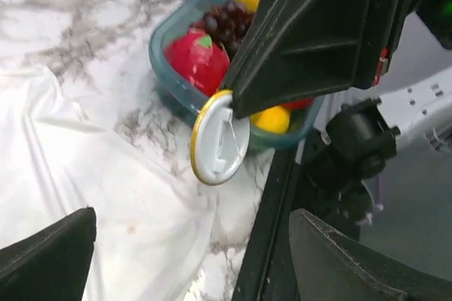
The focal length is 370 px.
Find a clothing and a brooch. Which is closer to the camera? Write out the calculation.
Clothing: at (6, 168), depth ~ 40.4 cm
Brooch: at (219, 138), depth ~ 16.5 cm
Compare the depths: 16.5 < 40.4
Answer: brooch
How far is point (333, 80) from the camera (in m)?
0.199
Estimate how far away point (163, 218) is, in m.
0.446
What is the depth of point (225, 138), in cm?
16.9
